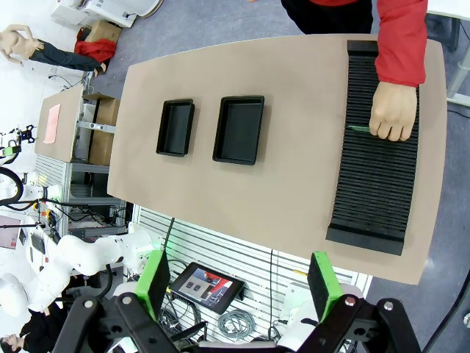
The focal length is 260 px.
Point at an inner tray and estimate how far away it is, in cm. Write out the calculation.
Pixel: (240, 115)
Opposite edges: (217, 125), (259, 131)
Size in pixels = sqrt((259 - 217)^2 + (131 - 125)^2) = 42 px
True size ≈ 12.5 cm
Depth = focal length * true size / size in pixels = 260 * 12.5 / 42 = 77.4 cm
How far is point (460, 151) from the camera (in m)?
1.03
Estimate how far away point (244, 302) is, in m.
0.86
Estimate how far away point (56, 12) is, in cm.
214.3
